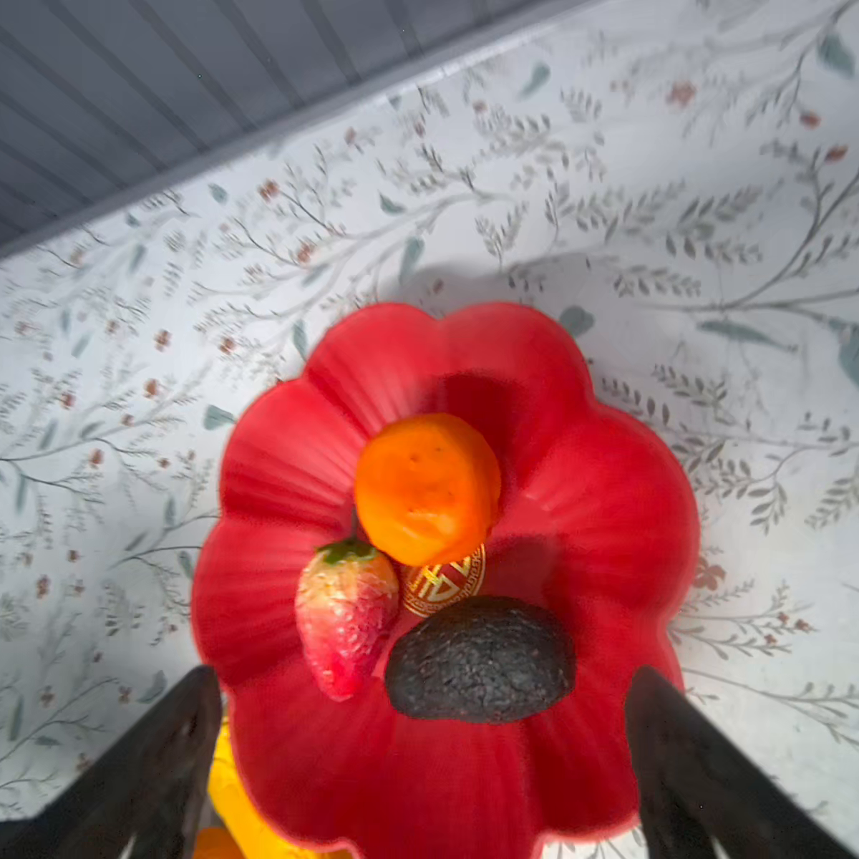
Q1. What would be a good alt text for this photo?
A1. A robot gripper's view of a red scalloped bowl holding an orange fruit, a strawberry and a dark, bumpy oval item on a leafy white surface.

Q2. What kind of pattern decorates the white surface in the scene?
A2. It has a botanical pattern of thin branches, leaves and small reddish flowers.

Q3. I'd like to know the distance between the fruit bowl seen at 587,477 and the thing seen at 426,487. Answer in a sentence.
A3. The straight-line distance between the fruit bowl seen at 587,477 and the thing seen at 426,487 is 7.8 cm.

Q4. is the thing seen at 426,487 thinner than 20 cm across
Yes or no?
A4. Yes

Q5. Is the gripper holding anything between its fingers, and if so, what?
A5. No, the gripper's fingers are open and not gripping anything.

